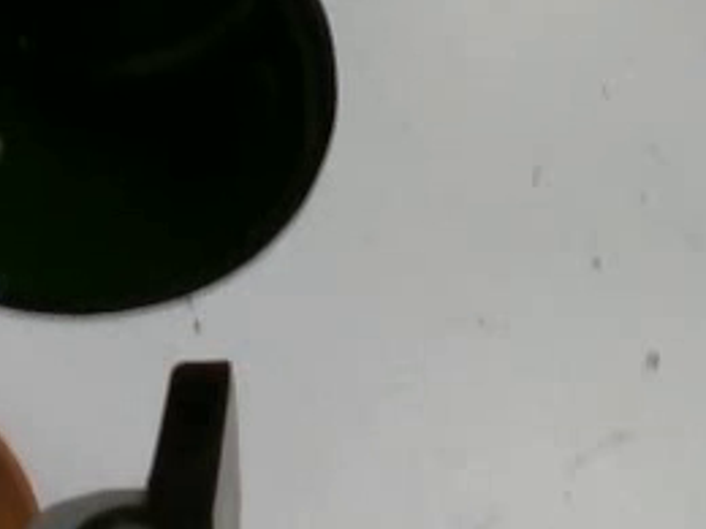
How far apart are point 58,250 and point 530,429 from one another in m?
0.287

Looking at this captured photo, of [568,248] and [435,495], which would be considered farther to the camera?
[568,248]

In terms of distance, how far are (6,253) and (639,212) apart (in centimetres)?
39.7

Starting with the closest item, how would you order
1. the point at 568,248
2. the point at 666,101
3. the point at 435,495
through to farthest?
the point at 435,495 → the point at 568,248 → the point at 666,101

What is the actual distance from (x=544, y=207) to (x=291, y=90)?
1.202ft

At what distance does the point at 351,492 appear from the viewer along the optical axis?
20.33 inches

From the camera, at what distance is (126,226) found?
0.302 m

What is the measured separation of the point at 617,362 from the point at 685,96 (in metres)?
0.175

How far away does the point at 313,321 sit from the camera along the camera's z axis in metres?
0.565

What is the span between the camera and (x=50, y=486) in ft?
1.610

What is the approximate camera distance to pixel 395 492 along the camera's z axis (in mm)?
521

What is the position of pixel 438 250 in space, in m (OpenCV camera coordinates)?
(0.031, -0.005, 0.606)

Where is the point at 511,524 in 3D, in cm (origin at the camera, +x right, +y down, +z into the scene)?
(4.9, 8.1, 52.3)

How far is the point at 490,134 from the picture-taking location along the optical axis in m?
0.663

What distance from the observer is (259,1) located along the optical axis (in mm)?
325

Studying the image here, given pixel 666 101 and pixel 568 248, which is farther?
pixel 666 101

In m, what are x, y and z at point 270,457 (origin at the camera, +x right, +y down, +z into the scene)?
(-0.026, 0.060, 0.519)

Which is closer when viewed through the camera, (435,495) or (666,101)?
(435,495)

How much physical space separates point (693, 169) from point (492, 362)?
0.521 feet

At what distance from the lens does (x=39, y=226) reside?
301 mm

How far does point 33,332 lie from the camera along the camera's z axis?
531mm

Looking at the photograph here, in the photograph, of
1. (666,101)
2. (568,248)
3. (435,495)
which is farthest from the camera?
(666,101)

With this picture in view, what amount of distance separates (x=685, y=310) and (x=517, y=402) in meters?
0.091
